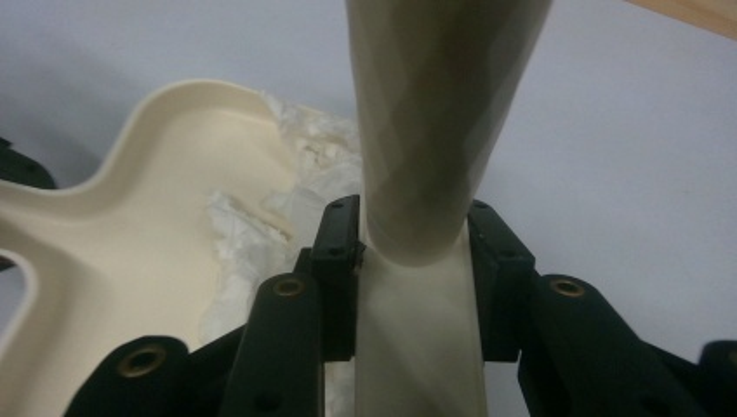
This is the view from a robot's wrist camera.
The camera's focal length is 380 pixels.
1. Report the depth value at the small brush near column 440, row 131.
Estimated at 51 mm.
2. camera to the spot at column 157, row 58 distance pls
Roughly 232 mm.
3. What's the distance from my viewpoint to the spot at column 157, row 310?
The depth is 148 mm.
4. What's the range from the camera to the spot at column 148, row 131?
The camera is 165 mm from the spot at column 148, row 131.
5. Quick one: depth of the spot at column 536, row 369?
Roughly 65 mm from the viewpoint.
